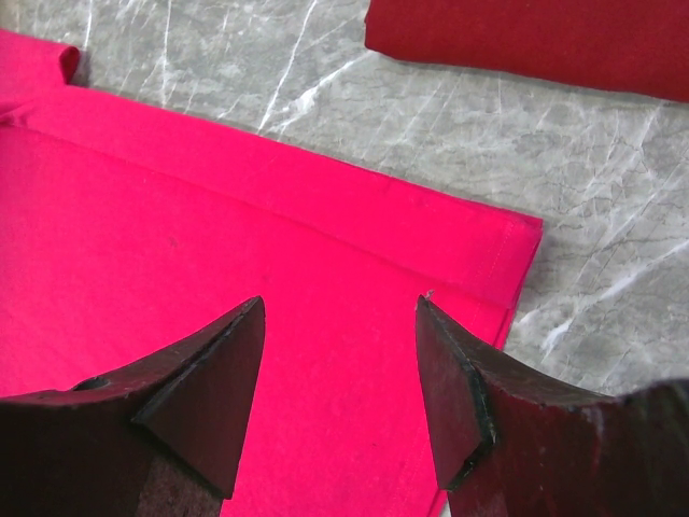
Q: Would moving the gripper 200 millimetres in its pointing direction leave it still before the hem at <506, 242>?
A: nope
Q: How should I move, left or right, to get my gripper in line with the hem at <506, 242>?
A: right
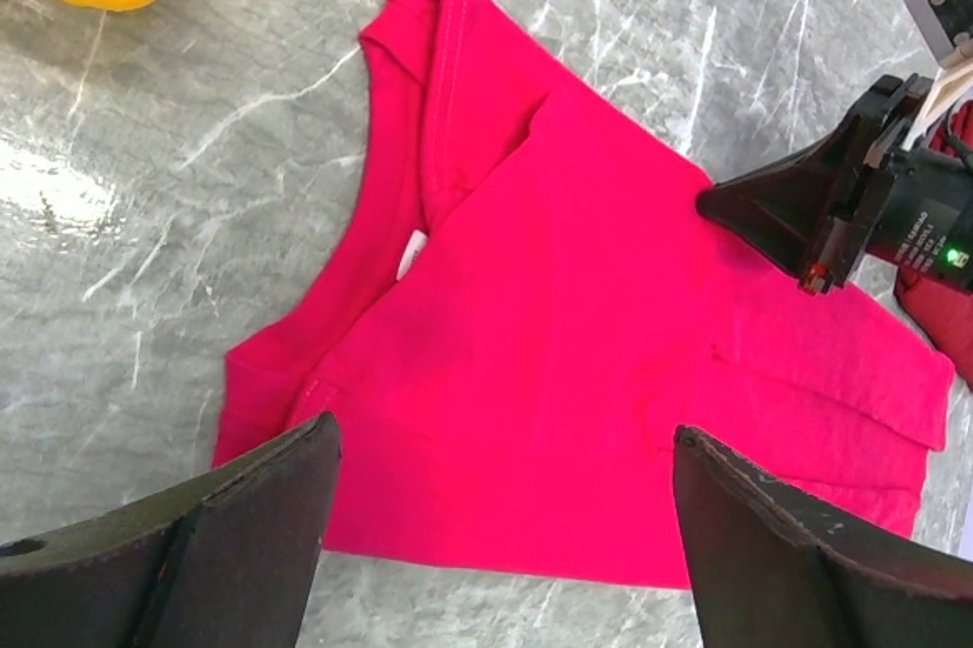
Q: Would moving the gripper 68 millimetres in its pointing direction leave it still before the shirt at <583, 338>?
A: yep
Q: How should I move, left or right, to get my gripper in line with the shirt?
A: right
